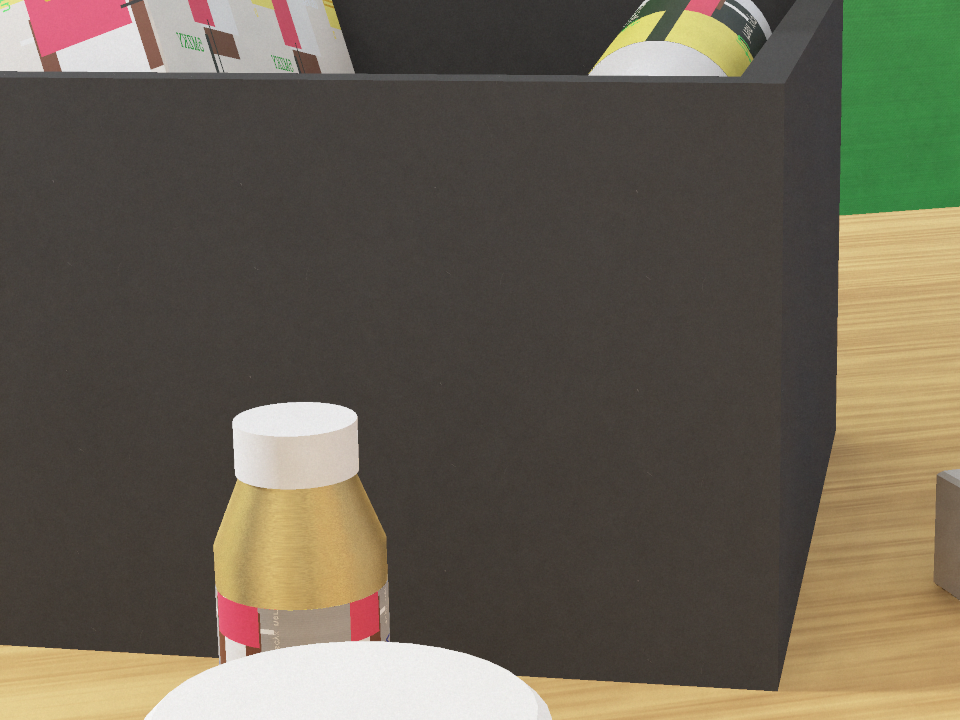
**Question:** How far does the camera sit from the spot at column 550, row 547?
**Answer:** 66.2 centimeters from the camera.

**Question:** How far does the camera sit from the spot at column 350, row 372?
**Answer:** 66.1 centimeters from the camera.

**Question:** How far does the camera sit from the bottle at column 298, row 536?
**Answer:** 55.7 centimeters from the camera.

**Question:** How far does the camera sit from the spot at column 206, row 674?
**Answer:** 35.9 centimeters from the camera.

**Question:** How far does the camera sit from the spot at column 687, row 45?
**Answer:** 73.4 centimeters from the camera.

